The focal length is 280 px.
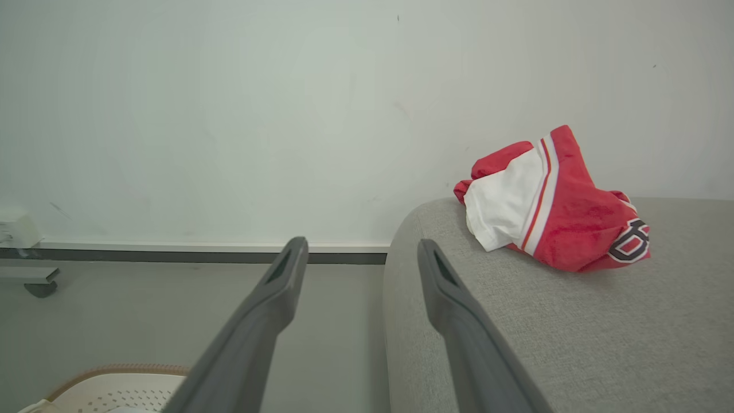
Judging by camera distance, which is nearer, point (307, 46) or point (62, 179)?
point (307, 46)

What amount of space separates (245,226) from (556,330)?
72.5cm

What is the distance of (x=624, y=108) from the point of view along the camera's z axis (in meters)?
0.595

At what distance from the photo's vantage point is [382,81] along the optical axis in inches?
22.47

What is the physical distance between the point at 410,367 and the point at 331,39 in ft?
1.886

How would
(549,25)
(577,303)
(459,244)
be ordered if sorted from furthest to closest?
(549,25) > (459,244) > (577,303)

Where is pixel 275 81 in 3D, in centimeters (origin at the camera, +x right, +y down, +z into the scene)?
(-18.4, -30.1, 57.0)

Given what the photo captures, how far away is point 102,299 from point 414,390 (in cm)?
83.8

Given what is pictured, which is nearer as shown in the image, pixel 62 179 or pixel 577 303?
pixel 577 303

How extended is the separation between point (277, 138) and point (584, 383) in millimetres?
647

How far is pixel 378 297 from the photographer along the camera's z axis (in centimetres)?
72.3

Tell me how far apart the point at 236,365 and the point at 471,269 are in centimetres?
28.8

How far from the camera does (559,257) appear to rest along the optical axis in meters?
0.268

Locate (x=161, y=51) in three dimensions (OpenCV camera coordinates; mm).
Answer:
(-402, -350, 535)

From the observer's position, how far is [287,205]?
2.376ft

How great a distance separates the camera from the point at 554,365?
20.7cm

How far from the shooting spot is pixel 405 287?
14.45 inches

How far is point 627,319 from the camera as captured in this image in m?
0.223

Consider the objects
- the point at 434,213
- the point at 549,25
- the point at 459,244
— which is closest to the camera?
the point at 459,244

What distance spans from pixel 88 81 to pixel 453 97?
773 mm

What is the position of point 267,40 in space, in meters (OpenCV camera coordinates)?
(-0.188, -0.361, 0.530)

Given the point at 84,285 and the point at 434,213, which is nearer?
the point at 434,213

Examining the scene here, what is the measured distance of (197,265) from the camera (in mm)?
808
